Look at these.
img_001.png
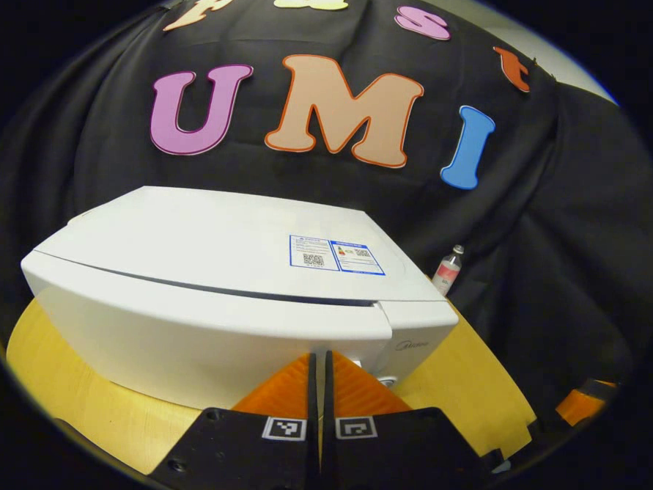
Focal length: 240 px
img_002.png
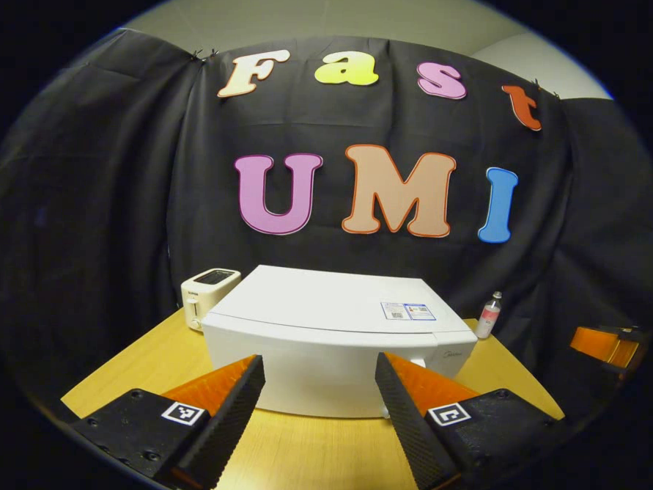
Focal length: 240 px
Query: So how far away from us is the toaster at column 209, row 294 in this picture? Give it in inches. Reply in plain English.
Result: 21.9 inches, roughly.
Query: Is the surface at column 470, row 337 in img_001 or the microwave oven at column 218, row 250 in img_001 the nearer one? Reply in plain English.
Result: The microwave oven at column 218, row 250 in img_001 is closer.
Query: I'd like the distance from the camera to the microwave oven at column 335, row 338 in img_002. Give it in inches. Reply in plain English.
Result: Somewhere near 10.3 inches.
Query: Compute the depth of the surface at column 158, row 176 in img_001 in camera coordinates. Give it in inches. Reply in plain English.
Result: About 20.3 inches from the camera.
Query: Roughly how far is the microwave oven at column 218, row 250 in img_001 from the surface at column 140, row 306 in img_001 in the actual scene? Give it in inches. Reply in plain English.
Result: The distance is about 3.3 inches.
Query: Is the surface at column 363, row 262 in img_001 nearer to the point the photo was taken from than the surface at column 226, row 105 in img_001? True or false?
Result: True
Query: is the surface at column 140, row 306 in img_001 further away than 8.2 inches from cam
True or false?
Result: False
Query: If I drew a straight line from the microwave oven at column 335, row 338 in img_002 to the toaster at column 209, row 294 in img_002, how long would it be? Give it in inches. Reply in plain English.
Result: Estimated: 17.3 inches.
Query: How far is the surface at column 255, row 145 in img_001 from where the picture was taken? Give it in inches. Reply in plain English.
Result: Roughly 19.7 inches.
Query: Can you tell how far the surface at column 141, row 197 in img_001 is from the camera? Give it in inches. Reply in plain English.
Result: It's roughly 9.4 inches from the lens.
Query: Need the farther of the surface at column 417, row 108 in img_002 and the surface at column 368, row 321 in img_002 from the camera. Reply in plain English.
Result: The surface at column 417, row 108 in img_002 lies farther out.
